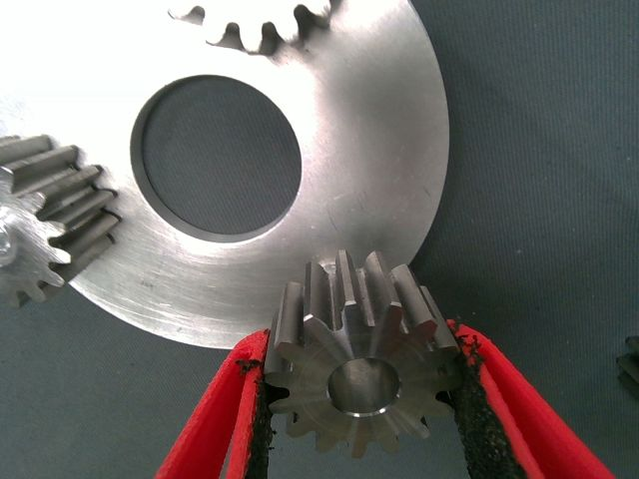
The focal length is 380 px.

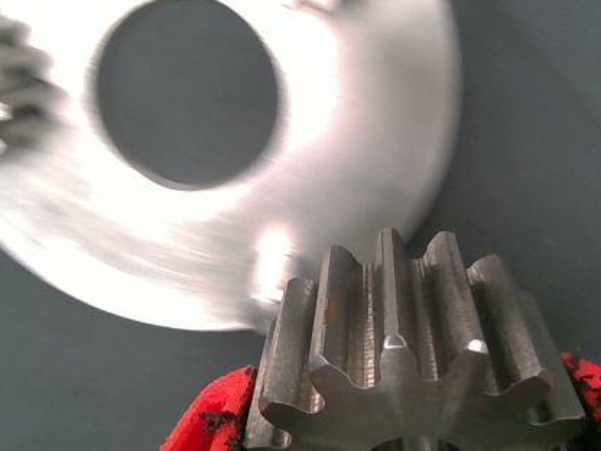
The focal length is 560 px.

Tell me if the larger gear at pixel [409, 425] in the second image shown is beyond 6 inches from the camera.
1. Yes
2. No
2
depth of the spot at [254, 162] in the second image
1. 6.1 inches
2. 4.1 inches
1
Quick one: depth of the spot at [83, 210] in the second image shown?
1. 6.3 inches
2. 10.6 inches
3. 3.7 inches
1
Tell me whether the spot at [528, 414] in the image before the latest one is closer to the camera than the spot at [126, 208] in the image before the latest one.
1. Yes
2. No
1
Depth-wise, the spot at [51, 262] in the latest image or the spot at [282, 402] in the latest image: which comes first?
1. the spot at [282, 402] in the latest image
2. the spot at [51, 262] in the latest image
1
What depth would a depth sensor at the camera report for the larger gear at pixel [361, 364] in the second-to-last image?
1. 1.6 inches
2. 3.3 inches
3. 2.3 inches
2
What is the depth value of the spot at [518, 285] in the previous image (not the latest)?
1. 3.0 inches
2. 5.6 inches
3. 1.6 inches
2
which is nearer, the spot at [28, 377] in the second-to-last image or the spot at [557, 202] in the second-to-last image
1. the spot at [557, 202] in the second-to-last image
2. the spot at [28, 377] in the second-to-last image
1
